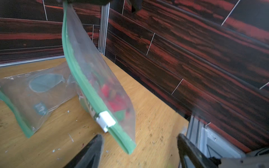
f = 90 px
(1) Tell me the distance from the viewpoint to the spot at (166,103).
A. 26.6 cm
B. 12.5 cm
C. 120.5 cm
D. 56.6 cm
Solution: D
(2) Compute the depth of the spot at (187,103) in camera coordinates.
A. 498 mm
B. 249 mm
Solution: A
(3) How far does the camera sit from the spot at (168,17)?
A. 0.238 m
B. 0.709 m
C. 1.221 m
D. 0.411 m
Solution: D
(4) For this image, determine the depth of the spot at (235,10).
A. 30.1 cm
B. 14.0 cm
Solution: A
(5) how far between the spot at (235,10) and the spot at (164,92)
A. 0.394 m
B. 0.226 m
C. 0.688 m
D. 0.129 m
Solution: A
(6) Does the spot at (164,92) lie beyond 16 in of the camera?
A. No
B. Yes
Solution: B
